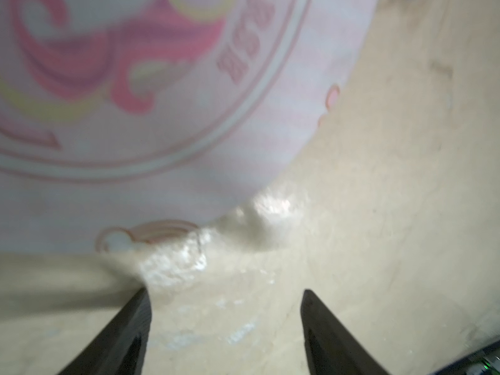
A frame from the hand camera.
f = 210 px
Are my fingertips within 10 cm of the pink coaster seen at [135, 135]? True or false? true
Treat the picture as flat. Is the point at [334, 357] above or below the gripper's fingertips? below
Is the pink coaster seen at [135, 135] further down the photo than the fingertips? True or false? false
